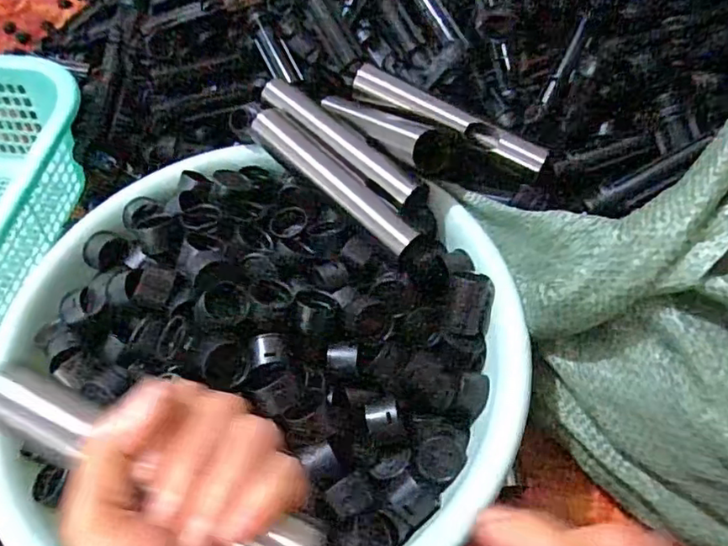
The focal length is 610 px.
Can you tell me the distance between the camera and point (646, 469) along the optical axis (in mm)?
325

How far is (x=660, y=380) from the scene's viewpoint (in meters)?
0.300

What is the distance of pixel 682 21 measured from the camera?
15.33 inches

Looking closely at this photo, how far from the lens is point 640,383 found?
0.308 meters

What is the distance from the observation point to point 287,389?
0.319 meters

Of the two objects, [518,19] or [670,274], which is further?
[518,19]

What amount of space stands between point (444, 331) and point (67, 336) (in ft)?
0.728

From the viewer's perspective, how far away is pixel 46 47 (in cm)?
59.5

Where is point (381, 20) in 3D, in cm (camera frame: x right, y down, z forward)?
(1.3, -19.5, 46.9)

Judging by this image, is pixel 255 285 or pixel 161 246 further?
pixel 161 246

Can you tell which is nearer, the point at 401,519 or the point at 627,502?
the point at 401,519

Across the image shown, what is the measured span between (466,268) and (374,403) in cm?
10.3

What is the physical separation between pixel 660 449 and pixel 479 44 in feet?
0.938

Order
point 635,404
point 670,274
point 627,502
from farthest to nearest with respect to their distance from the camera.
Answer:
1. point 627,502
2. point 635,404
3. point 670,274

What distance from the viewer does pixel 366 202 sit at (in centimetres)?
36.9

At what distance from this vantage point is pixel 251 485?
20.6cm

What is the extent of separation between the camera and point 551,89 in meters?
0.418

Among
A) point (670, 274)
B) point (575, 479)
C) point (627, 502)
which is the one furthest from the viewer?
point (575, 479)

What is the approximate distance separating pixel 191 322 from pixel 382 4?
0.297m

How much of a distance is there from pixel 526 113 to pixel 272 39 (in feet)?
0.675

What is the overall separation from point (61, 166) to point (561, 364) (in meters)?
0.407

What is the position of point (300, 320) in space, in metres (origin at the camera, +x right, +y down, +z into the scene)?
(-0.035, 0.026, 0.334)

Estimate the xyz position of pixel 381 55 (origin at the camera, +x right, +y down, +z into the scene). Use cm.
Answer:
(1.3, -16.8, 47.1)
